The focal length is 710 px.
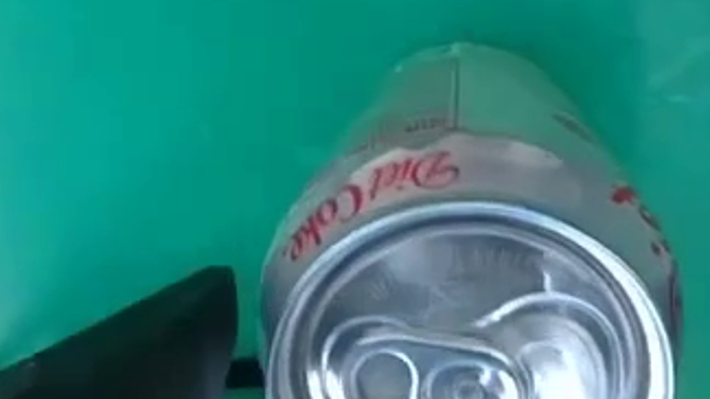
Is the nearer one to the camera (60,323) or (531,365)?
(531,365)

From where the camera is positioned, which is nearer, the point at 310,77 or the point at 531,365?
the point at 531,365

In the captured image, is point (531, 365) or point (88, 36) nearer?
point (531, 365)

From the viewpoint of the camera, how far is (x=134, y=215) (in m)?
0.245

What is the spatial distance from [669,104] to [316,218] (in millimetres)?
150

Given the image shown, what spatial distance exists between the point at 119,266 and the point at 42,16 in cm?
8.4

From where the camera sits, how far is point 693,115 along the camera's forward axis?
207 millimetres

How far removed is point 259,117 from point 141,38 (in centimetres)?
4.2

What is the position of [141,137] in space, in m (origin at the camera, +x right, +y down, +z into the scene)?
(-0.066, -0.020, 0.234)

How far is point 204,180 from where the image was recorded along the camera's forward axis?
0.237 m

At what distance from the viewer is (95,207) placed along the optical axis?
246mm

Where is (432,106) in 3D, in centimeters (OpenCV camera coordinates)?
(1.4, -1.7, 12.7)

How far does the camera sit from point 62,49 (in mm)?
226

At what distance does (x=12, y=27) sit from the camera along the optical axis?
0.226 meters

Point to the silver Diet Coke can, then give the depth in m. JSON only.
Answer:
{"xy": [472, 360], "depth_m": 0.094}

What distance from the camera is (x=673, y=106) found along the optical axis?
0.680 feet

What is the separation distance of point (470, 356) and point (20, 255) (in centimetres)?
20.6

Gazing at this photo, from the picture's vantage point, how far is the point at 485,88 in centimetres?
14.3
